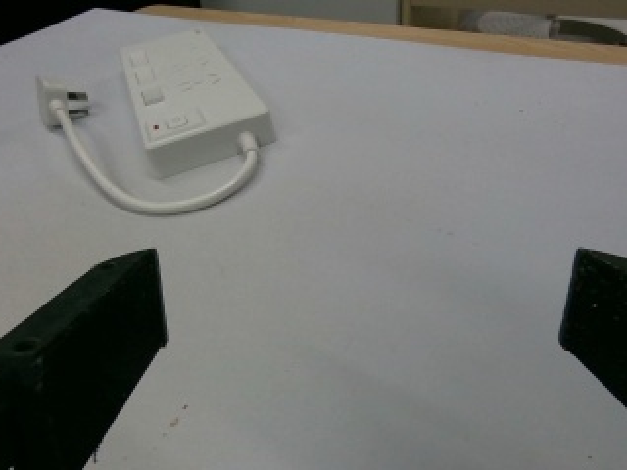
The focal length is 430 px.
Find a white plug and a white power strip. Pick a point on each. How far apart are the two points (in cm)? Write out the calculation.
White plug: at (53, 93), depth ≈ 33.9 cm
White power strip: at (196, 104), depth ≈ 30.5 cm
Gap across the image ≈ 12.7 cm
Depth gap = 33.9 − 30.5 = 3.4 cm
Straight-line distance = √(gap across the image² + depth gap²) = √(12.7² + 3.4²) = 13.1 cm
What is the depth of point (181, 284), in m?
0.214
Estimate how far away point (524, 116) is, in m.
0.294
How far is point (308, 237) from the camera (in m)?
0.229
